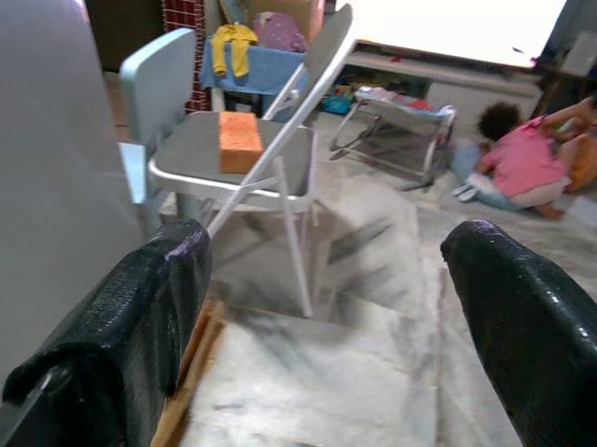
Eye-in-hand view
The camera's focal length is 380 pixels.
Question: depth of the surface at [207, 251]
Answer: ~102 mm

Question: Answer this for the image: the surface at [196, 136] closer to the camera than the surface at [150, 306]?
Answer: no

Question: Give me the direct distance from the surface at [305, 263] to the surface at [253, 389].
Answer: ~452 mm

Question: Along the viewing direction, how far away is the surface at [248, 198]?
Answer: ~857 mm

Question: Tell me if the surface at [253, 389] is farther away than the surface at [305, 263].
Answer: no

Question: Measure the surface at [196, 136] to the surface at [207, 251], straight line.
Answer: ~944 mm

